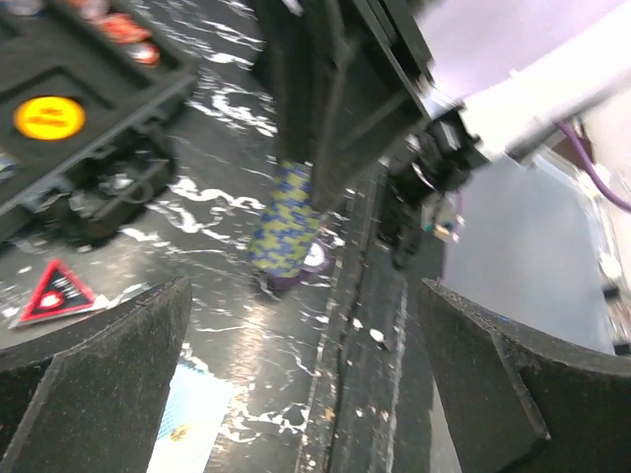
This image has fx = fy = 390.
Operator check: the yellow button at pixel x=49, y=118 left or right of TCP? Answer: left
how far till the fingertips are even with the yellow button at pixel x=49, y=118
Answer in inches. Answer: 9.0
